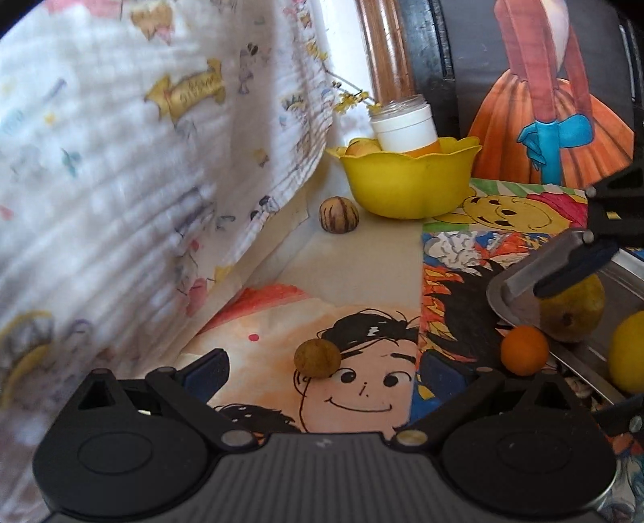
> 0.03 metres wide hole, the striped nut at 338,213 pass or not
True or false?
False
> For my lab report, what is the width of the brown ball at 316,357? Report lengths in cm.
Approximately 3.0 centimetres.
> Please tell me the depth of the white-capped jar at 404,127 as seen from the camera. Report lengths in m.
Roughly 0.320 metres.
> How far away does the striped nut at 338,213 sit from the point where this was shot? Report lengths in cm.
36.8 centimetres from the camera.
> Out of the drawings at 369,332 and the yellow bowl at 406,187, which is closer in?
The drawings is the nearer one.
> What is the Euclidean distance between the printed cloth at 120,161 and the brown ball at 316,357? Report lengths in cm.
About 15.0 centimetres, straight-line.
